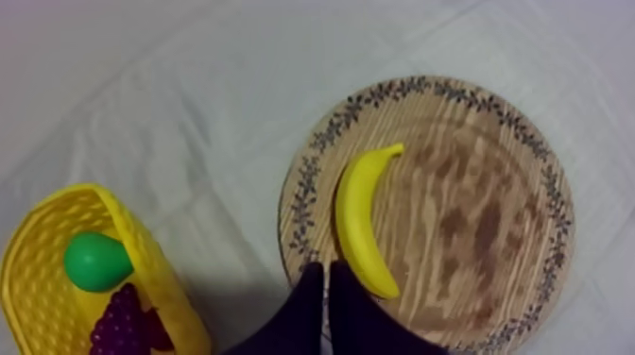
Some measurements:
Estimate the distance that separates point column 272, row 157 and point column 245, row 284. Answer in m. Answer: 0.14
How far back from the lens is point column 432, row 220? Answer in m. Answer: 0.37
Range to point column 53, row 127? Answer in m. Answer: 0.44
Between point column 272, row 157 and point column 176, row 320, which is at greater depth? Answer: point column 272, row 157
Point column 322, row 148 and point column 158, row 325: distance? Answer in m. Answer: 0.27
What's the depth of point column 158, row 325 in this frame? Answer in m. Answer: 0.35
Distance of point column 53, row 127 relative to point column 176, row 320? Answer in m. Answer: 0.39
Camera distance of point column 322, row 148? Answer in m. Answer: 0.39
